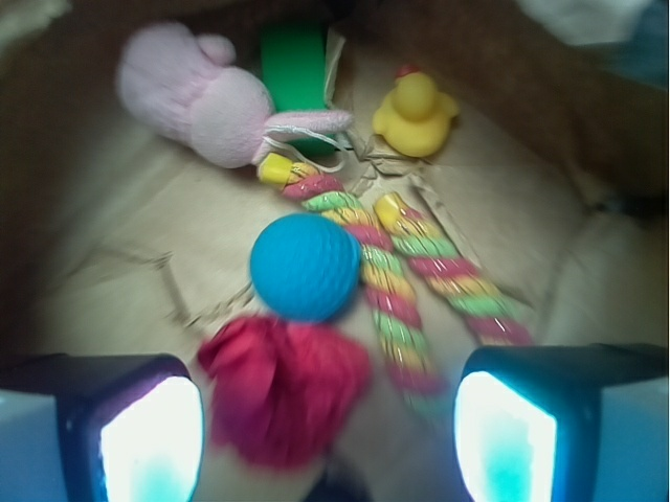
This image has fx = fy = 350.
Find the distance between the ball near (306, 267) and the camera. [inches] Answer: approx. 5 in
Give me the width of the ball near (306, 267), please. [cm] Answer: approx. 4 cm
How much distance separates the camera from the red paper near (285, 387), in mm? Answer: approx. 109 mm
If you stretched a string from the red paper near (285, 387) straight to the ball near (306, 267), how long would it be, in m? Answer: approx. 0.04 m
